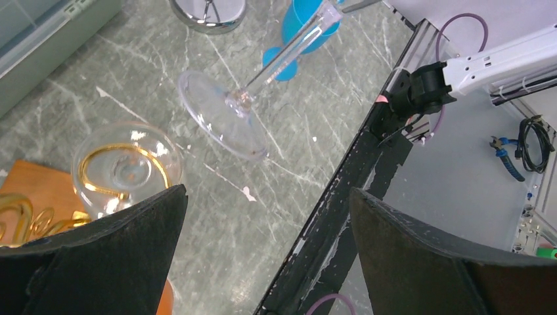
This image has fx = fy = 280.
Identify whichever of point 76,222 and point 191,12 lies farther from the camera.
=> Point 191,12 is more distant.
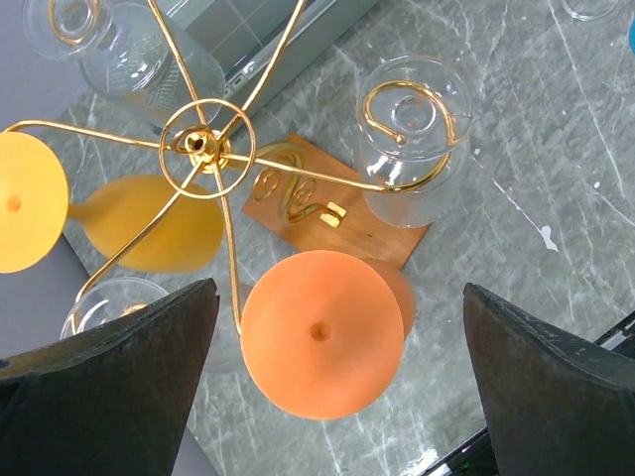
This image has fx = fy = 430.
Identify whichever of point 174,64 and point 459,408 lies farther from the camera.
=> Point 459,408 is more distant.
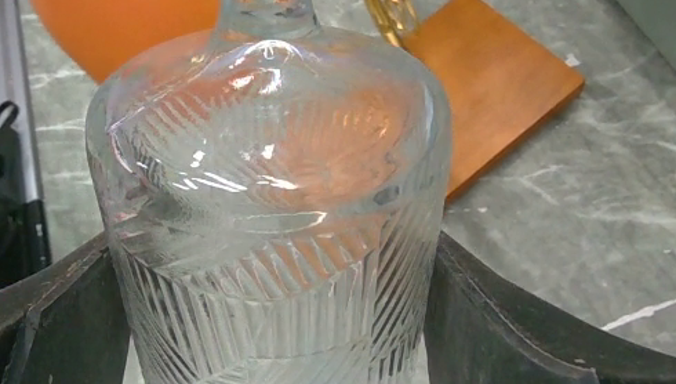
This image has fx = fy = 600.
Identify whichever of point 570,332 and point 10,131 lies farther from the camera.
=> Point 10,131 is more distant.
